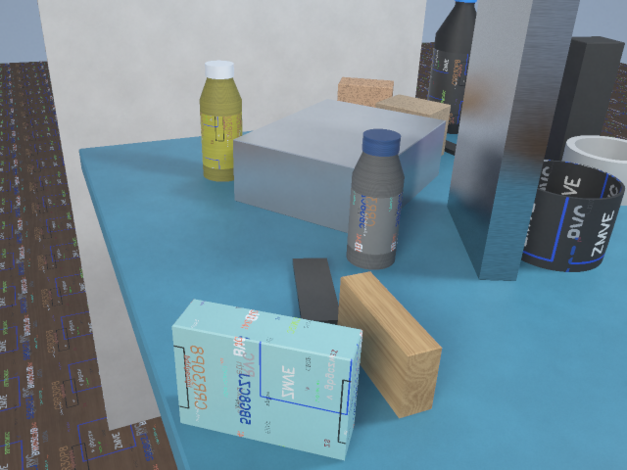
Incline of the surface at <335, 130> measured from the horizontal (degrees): 0 degrees
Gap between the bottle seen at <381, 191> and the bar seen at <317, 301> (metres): 0.019 m
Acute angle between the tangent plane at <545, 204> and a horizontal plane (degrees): 90 degrees
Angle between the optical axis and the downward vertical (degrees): 62 degrees
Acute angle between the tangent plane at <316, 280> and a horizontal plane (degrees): 0 degrees
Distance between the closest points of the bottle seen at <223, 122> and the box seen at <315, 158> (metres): 0.032 m
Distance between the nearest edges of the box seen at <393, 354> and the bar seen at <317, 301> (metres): 0.008 m
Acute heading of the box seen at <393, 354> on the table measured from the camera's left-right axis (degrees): 67 degrees
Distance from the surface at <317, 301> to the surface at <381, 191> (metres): 0.101 m
